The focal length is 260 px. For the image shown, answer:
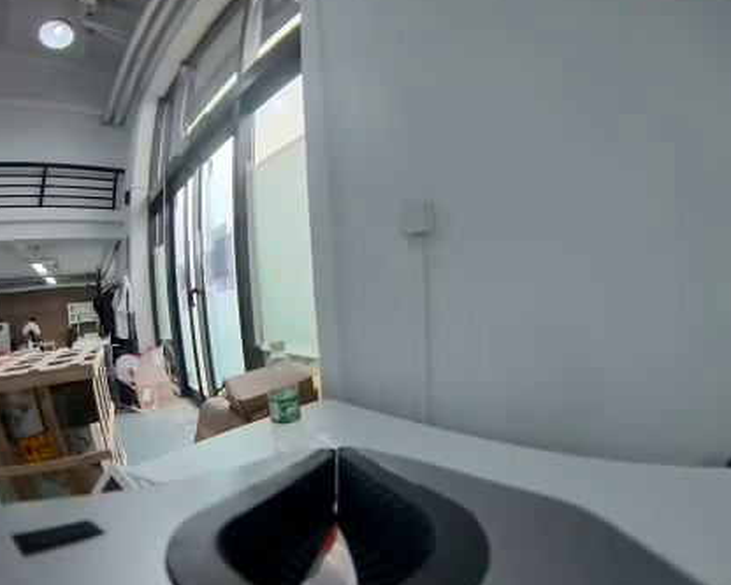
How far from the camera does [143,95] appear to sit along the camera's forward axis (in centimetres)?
278.0

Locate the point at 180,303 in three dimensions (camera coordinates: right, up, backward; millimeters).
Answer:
(-1959, -90, -2437)

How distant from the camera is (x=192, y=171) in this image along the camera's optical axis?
214.0 centimetres

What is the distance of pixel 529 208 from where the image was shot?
530mm

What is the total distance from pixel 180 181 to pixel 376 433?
3.034 meters

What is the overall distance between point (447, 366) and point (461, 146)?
0.543 m

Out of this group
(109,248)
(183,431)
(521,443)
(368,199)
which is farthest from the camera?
(109,248)

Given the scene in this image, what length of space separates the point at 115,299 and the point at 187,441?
2.247 metres

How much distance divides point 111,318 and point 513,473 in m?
4.024

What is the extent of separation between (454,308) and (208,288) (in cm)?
206.5

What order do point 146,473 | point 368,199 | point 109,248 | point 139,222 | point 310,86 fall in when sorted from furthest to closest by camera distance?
point 109,248
point 139,222
point 310,86
point 368,199
point 146,473

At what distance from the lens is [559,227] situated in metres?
0.497

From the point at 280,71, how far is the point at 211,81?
1496 mm

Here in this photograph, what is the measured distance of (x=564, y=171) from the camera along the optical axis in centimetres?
48.2

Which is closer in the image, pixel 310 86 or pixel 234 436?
pixel 234 436

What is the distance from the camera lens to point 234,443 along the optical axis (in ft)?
1.618

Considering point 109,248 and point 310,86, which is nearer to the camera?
point 310,86

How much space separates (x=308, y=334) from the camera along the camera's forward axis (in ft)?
4.549

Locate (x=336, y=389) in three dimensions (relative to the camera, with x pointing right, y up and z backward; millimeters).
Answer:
(-90, -310, -816)

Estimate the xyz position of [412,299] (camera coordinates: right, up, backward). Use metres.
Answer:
(0.122, -0.018, -0.694)

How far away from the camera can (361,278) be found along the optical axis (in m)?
0.783

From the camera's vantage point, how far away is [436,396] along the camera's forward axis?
653 mm
